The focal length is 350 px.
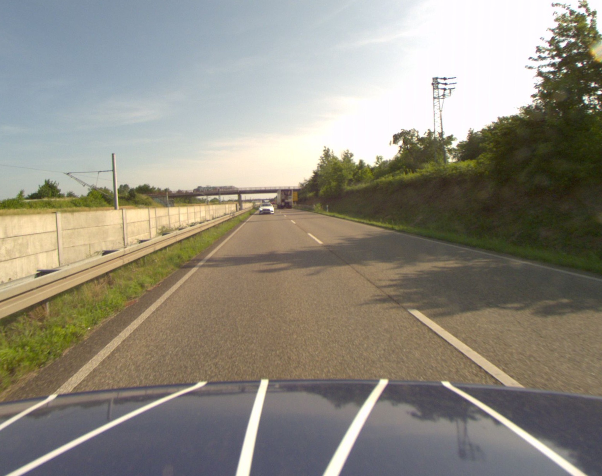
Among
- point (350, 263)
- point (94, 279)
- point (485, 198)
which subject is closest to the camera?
point (94, 279)

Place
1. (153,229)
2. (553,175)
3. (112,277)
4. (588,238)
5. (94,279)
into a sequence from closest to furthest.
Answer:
(94,279) < (112,277) < (588,238) < (553,175) < (153,229)

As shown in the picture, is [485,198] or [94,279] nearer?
[94,279]

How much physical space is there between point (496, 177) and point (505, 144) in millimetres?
1876

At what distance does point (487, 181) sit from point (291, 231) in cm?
992

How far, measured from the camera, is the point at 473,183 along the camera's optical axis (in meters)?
21.4

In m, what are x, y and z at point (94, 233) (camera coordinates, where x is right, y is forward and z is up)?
(-12.92, 20.69, 0.25)

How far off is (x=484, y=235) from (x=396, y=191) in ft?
58.7

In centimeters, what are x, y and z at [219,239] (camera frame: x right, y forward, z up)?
(-376, 1558, -3)

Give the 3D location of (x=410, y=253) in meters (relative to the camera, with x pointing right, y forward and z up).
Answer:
(3.14, 10.98, -0.40)

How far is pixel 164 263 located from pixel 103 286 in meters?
3.07

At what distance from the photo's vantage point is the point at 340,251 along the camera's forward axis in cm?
1157

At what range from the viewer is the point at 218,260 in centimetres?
1035

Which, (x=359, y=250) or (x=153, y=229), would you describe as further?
(x=153, y=229)

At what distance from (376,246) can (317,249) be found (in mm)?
2067

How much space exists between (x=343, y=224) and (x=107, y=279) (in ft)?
60.5

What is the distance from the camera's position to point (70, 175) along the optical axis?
25.5 m

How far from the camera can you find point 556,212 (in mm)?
13188

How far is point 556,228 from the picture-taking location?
40.6 feet

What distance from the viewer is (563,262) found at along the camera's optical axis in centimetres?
901

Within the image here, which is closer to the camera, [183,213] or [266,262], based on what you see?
[266,262]

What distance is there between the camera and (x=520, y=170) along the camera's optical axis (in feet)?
52.3

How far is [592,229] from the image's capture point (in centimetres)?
1112
